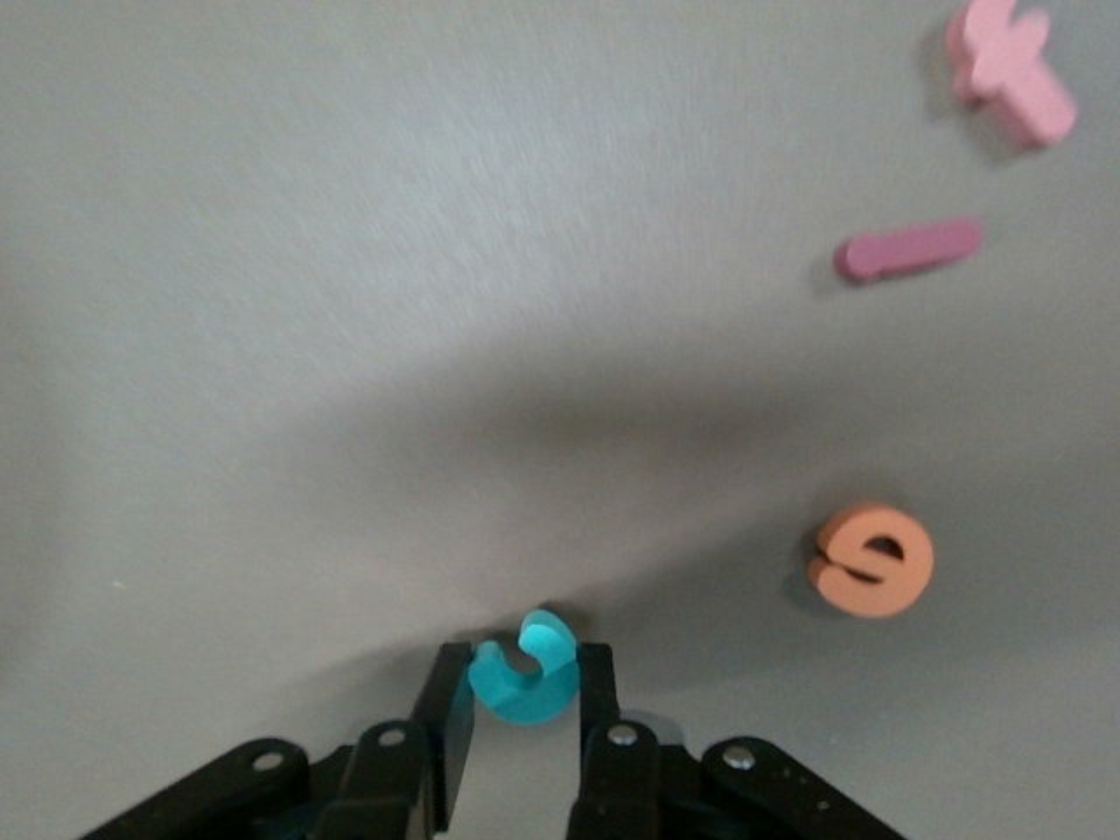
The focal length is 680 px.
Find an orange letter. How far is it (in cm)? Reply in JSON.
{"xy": [865, 581], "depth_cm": 15.4}
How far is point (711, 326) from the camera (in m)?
0.149
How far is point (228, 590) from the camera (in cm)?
16.0
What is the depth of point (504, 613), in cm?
16.1
